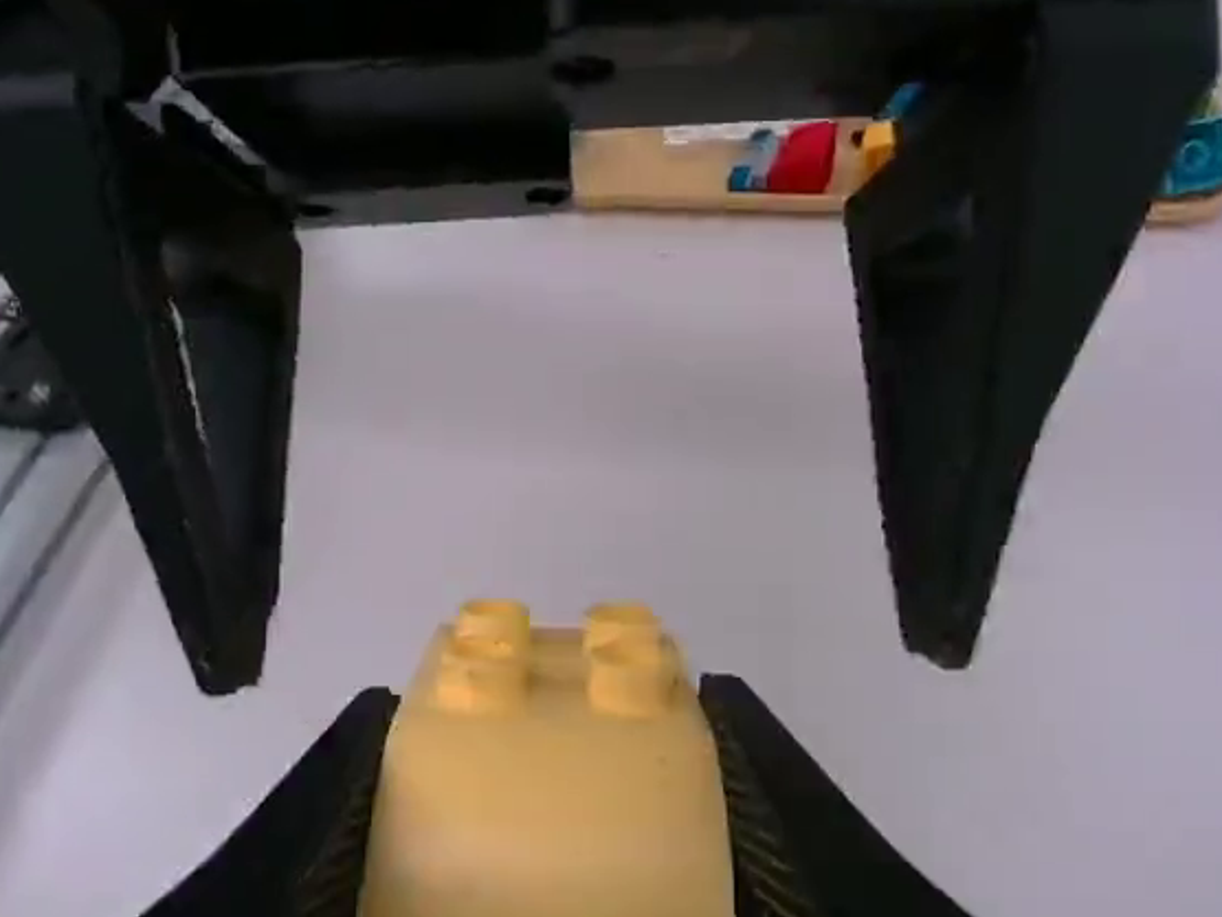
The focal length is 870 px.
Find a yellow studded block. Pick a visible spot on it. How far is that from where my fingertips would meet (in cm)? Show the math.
Where the fingertips would meet: at (556, 730), depth ≈ 9.5 cm
Yellow studded block: at (550, 794), depth ≈ 7.4 cm
Forward = object depth - fingertip depth = 7.4 - 9.5 = -2.1 cm
Right of the fingertips ≈ -0.1 cm
Down from the fingertips ≈ -0.2 cm
Distance = √(forward² + right² + down²) = √((-2.1)² + (-0.1)² + (-0.2)²) = 2.1 cm
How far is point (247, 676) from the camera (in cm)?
11.8
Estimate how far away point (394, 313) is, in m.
0.460
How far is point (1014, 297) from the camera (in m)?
0.094
